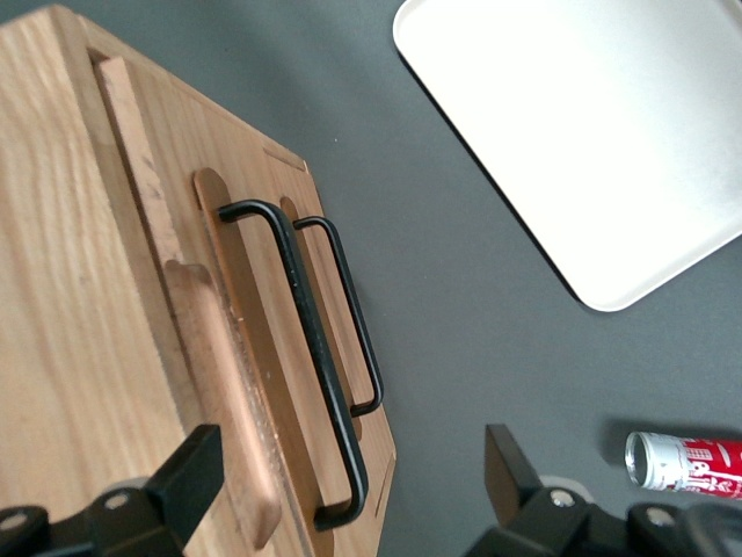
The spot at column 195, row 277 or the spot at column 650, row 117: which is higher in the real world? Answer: spot at column 195, row 277
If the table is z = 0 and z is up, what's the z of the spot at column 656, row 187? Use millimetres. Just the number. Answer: 0
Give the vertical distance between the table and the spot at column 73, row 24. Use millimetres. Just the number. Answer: 320
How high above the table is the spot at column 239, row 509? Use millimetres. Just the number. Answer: 319
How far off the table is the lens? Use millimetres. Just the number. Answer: 478
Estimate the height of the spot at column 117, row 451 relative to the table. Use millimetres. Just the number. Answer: 327
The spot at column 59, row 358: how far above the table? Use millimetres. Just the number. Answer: 326
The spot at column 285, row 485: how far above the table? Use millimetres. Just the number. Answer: 293
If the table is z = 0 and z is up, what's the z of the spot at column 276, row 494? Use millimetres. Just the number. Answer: 298
